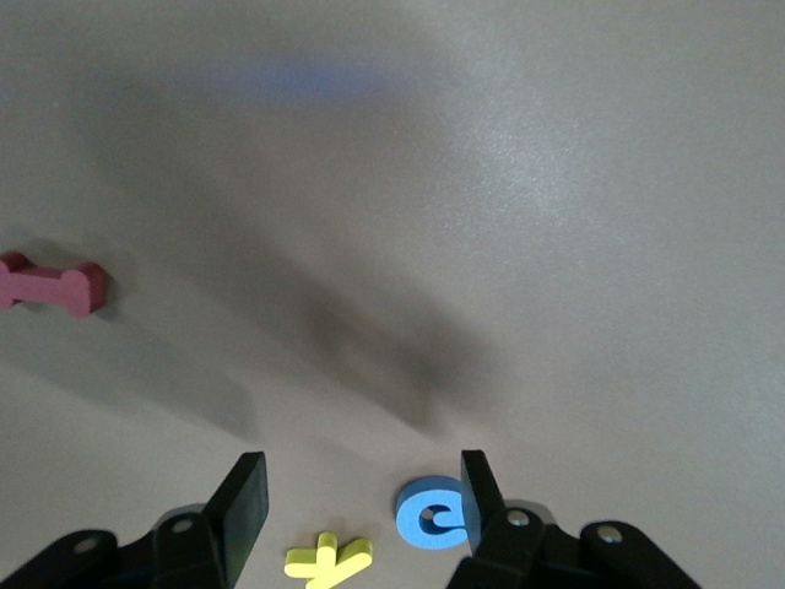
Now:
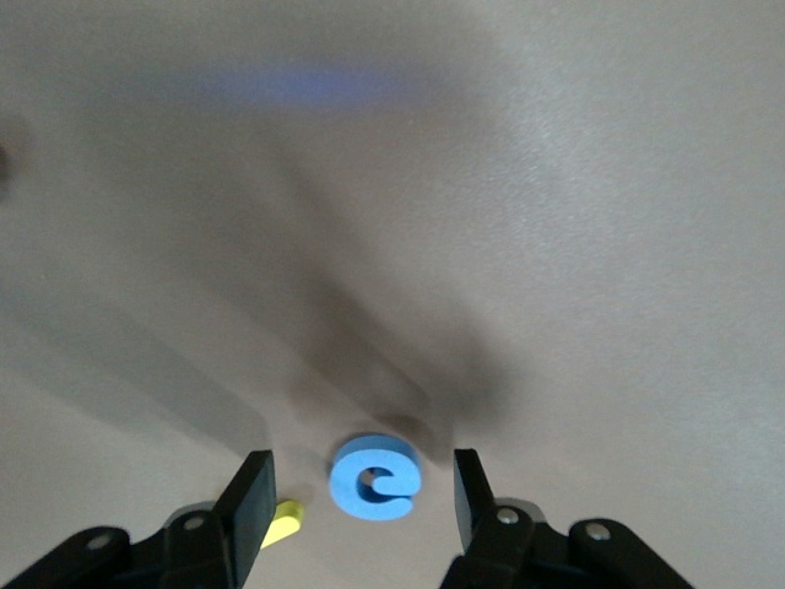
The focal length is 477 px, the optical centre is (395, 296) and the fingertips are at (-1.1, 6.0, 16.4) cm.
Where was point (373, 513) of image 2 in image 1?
[436, 543]
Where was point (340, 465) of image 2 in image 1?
[404, 506]
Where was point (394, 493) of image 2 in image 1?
[452, 525]
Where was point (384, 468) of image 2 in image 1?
[441, 505]
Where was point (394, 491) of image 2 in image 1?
[452, 523]
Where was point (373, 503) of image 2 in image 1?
[435, 535]
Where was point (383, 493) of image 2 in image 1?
[442, 526]
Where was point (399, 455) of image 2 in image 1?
[453, 493]
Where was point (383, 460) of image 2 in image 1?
[441, 499]
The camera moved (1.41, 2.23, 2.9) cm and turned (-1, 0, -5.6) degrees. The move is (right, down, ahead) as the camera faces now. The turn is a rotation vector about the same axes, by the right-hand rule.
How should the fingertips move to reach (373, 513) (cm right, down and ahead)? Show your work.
In image 1: (436, 543)
Lens distortion: small
Without the rotation = (436, 543) rotated by (1, 0, 5.6) degrees = (412, 535)
Shift in x = 412 - 373 = 39 px
Pixels from centre = 412 - 395 = 17 px
Depth = (focal length · move right - pixels from centre · move ahead) / shift = (477 · 1.41 - 17 · 2.9) / 39 = (672.57 - 49.3) / 39 = 623.27 / 39 = 16.0 cm
Right of the camera = (x - centre x) · depth / focal length = (373 - 395) · 16.0 / 477 = -0.7 cm
Down from the camera = (y - centre y) · depth / focal length = (513 - 296) · 16.0 / 477 = 7.3 cm
Offset = (right, down, depth) - fingertips = (-0.7, 7.3, 16.0) - (-1.1, 6.0, 16.4) = (0.4, 1.3, -0.4) cm
Between the fingers? maybe
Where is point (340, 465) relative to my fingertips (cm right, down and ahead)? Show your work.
In image 1: (404, 506)
Lens distortion: small
Without the rotation = (404, 506) rotated by (1, 0, 5.6) degrees = (384, 496)
Shift in x = 384 - 340 = 44 px
Pixels from centre = 384 - 395 = -11 px
Depth = (focal length · move right - pixels from centre · move ahead) / shift = (477 · 1.41 - (-11) · 2.9) / 44 = (672.57 - (-31.9)) / 44 = 704.47 / 44 = 16.0 cm
Right of the camera = (x - centre x) · depth / focal length = (340 - 395) · 16.0 / 477 = -1.8 cm
Down from the camera = (y - centre y) · depth / focal length = (465 - 296) · 16.0 / 477 = 5.7 cm
Offset = (right, down, depth) - fingertips = (-1.8, 5.7, 16.0) - (-1.1, 6.0, 16.4) = (-0.7, -0.3, -0.4) cm
Between the fingers? yes
